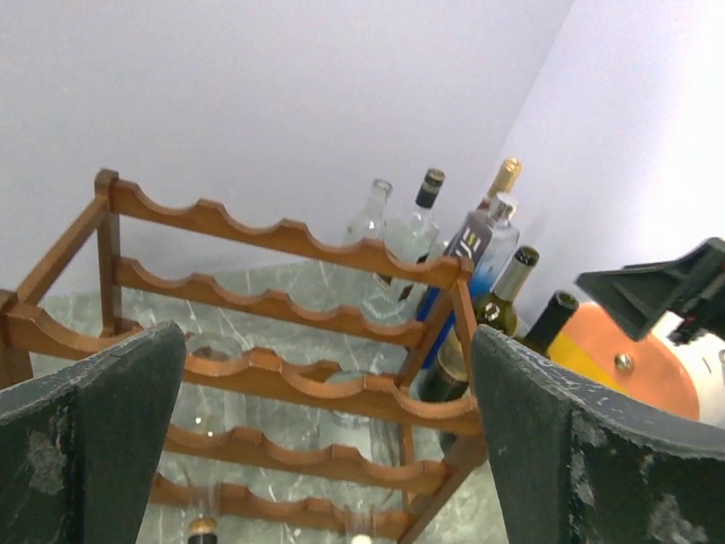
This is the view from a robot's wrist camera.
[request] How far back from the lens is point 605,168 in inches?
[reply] about 34.1 in
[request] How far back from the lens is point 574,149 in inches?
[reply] about 35.8 in
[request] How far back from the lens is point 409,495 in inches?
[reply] about 22.7 in
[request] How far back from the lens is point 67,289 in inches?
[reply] about 28.0 in
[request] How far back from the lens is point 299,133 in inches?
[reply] about 30.2 in
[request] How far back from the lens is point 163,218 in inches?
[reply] about 21.2 in
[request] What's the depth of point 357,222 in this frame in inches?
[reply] about 28.8 in
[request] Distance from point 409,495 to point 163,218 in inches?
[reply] about 16.9 in
